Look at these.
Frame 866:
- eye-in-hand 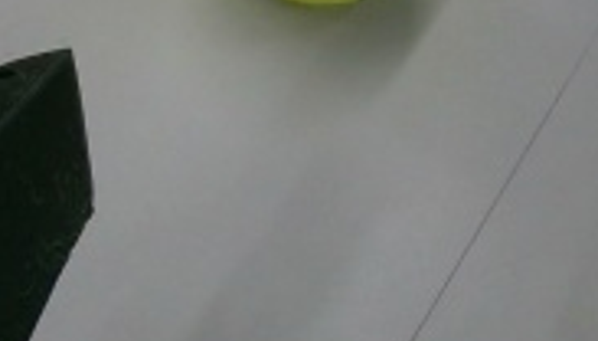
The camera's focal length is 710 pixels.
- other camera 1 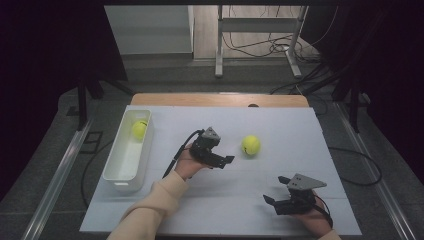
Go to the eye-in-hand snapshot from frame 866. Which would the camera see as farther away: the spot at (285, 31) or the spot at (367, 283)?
spot at (285, 31)

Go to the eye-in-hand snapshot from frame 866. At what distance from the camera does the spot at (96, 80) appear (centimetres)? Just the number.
18.9

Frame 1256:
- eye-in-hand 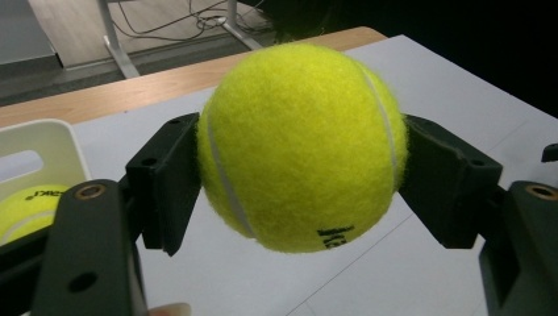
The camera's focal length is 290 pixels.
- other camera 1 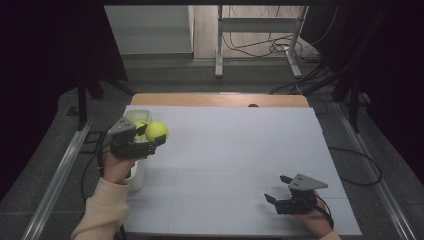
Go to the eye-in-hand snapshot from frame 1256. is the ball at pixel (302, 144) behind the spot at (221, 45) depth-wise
no

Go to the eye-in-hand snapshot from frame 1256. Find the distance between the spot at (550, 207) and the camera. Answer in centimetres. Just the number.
6.5

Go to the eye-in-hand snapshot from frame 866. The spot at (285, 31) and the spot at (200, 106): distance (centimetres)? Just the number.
3.6

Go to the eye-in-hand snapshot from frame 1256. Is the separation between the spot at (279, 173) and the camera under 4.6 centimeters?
no

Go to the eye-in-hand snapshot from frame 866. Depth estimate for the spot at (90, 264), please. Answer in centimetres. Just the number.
16.5

